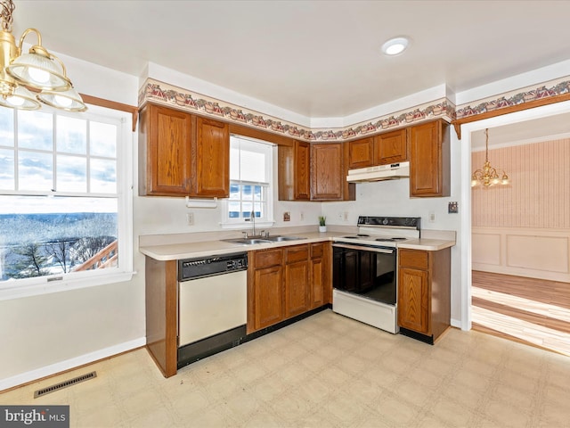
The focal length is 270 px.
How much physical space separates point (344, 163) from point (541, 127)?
135 inches

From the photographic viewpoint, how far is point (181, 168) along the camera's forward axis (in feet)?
8.52

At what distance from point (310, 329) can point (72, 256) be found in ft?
7.95

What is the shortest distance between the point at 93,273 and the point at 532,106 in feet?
14.3

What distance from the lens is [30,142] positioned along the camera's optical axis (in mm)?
2199

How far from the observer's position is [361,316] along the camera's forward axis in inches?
127

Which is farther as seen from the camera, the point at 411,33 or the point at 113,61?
the point at 113,61

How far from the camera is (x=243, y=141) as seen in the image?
352 centimetres

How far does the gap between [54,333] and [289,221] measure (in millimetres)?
2750

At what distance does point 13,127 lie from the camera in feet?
6.97

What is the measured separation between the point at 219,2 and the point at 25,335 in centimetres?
283

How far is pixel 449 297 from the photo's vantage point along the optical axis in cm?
311

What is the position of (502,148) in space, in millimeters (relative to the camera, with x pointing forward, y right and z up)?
(5504, 4373, 1314)

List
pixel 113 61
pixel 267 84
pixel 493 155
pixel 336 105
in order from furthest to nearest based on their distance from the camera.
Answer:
pixel 493 155 > pixel 336 105 > pixel 267 84 > pixel 113 61

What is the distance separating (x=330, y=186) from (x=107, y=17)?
2.88 metres

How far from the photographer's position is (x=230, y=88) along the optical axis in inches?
117

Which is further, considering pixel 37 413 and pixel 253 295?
pixel 253 295

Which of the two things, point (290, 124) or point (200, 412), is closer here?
point (200, 412)

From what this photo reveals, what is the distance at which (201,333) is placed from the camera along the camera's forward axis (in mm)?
2414

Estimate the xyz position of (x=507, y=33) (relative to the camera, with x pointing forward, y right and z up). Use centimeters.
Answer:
(206, 167, 135)

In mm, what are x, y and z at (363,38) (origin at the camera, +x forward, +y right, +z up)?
(2107, 606, 1346)

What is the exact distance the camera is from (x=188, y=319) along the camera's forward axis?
2326mm

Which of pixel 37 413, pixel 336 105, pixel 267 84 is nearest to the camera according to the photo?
pixel 37 413
